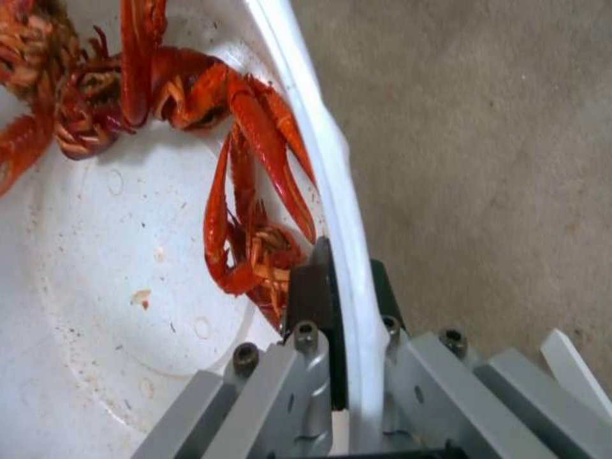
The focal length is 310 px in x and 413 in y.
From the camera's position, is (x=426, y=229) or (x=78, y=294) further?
(x=426, y=229)

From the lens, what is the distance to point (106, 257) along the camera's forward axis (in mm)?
201

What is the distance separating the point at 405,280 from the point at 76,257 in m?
0.609

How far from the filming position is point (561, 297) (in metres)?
0.630

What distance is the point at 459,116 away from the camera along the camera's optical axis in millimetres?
615

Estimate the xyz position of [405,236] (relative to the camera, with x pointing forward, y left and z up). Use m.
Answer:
(0.668, -0.211, -0.010)

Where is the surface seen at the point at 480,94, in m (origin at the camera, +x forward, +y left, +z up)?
(0.603, -0.338, 0.198)

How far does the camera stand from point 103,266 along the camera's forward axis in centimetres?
20.1

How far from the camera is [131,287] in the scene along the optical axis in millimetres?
201

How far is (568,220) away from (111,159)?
2.485ft

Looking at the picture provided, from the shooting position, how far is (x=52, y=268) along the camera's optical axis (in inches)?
7.85

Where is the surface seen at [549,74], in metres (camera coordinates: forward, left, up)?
(0.577, -0.453, 0.218)

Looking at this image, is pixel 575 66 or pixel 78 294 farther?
pixel 575 66

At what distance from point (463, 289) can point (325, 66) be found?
458 mm

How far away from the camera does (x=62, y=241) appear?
0.199 metres

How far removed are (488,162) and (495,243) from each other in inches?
4.95

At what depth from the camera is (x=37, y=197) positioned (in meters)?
0.192

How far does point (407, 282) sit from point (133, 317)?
586 millimetres

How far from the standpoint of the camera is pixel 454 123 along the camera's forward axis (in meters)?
0.619

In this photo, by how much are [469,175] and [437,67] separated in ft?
0.572
